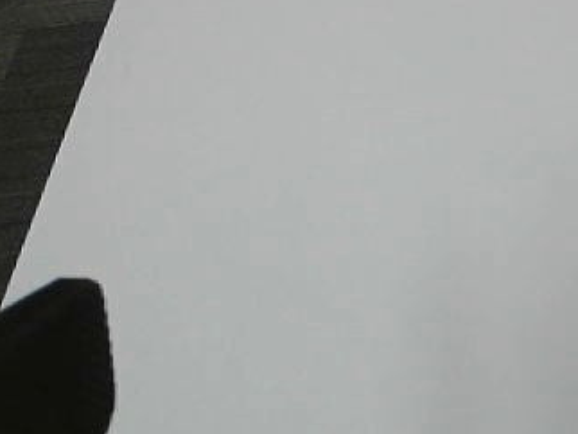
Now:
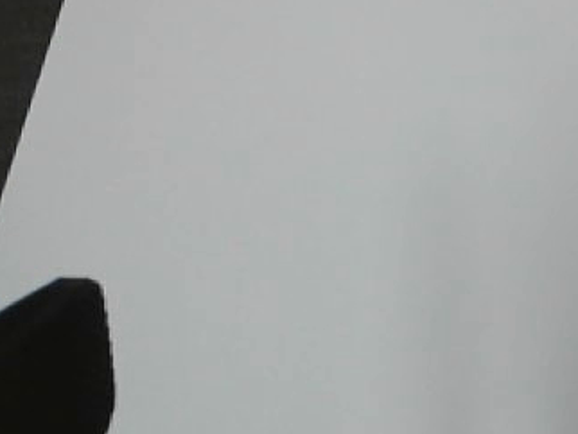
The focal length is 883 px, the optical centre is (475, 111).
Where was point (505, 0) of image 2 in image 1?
[505, 88]
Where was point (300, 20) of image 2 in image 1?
[307, 108]
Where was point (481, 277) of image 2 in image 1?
[481, 359]
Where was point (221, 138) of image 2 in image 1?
[227, 222]
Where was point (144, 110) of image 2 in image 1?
[152, 195]
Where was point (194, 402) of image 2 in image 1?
out of view
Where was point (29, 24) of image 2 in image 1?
[42, 121]
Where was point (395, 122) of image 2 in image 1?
[398, 206]
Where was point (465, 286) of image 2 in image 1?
[465, 368]
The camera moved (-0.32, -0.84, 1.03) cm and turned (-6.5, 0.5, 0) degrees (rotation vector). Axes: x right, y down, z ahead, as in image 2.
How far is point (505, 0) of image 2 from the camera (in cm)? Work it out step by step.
Match in image 1: (505, 88)
Lens distortion: small
Without the rotation = (505, 88) rotated by (6.5, -0.5, 0) degrees = (498, -13)
Parallax in y = -13 - 0 = -13 px
Pixels from centre = -13 - 111 = -124 px
Depth = (focal length × move down - pixels from centre × move ahead) / parallax = (883 × (-0.84) - (-124) × 1.03) / (-13) = (-741.72 - (-127.72)) / (-13) = -614 / (-13) = 47.2 cm
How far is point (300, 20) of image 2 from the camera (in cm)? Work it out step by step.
Match in image 1: (307, 108)
Lens distortion: small
Without the rotation = (307, 108) rotated by (6.5, -0.5, 0) degrees = (298, 7)
Parallax in y = 7 - 20 = -13 px
Pixels from centre = 7 - 111 = -104 px
Depth = (focal length × move down - pixels from centre × move ahead) / parallax = (883 × (-0.84) - (-104) × 1.03) / (-13) = (-741.72 - (-107.12)) / (-13) = -634.6 / (-13) = 48.8 cm
